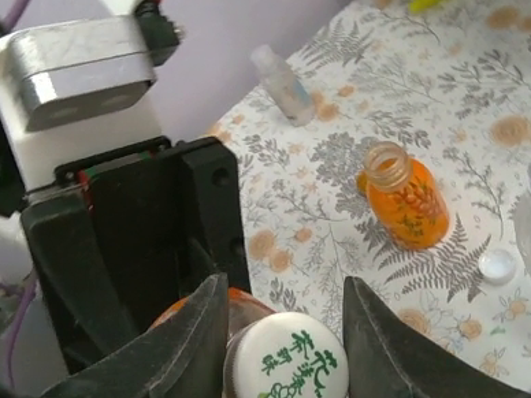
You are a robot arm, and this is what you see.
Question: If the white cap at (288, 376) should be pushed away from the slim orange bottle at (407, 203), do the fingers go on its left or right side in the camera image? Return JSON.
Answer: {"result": "right"}

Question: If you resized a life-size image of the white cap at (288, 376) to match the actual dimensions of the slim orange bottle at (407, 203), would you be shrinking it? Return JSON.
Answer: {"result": "no"}

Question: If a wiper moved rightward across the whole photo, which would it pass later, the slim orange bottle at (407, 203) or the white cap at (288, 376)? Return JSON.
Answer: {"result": "the slim orange bottle"}

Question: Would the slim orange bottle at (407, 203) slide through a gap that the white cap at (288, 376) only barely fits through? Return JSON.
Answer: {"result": "no"}

